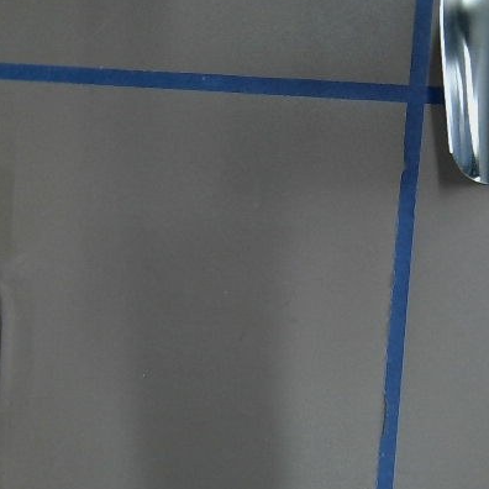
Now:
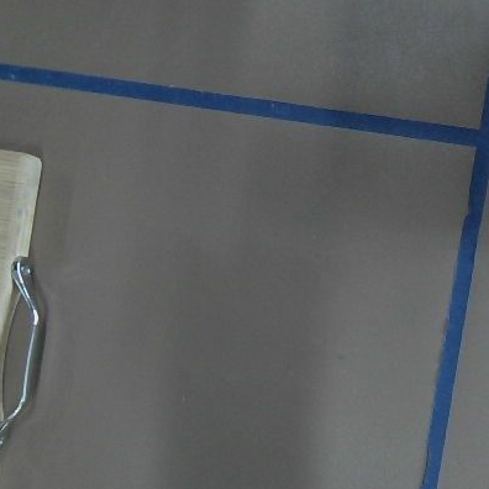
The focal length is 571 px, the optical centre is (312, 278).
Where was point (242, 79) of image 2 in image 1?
[171, 54]
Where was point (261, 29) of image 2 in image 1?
[184, 2]
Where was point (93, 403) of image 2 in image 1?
[55, 388]
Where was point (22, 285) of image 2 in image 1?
out of view
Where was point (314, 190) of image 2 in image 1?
[252, 159]
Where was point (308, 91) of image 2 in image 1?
[237, 61]
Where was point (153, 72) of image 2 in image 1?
[81, 54]
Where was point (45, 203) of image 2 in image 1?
out of view
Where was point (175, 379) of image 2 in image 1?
[134, 357]
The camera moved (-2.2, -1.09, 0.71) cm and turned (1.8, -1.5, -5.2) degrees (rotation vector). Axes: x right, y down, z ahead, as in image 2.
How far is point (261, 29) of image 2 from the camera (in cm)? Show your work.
Same point in image 1: (184, 2)
Lens distortion: small
Without the rotation = (184, 2) rotated by (-1.8, 1.5, 5.2) degrees = (226, 16)
Shift in x = 226 - 261 = -35 px
Pixels from centre = 226 - 312 = -86 px
Depth = (focal length × move right - pixels from centre × move ahead) / shift = (571 × (-2.2) - (-86) × 0.71) / (-35) = (-1256.2 - (-61.06)) / (-35) = -1195.14 / (-35) = 34.1 cm
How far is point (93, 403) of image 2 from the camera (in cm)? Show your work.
Same point in image 1: (55, 388)
Lens distortion: small
Without the rotation = (55, 388) rotated by (-1.8, 1.5, 5.2) degrees = (62, 382)
Shift in x = 62 - 93 = -31 px
Pixels from centre = 62 - 312 = -250 px
Depth = (focal length × move right - pixels from centre × move ahead) / shift = (571 × (-2.2) - (-250) × 0.71) / (-31) = (-1256.2 - (-177.5)) / (-31) = -1078.7 / (-31) = 34.8 cm
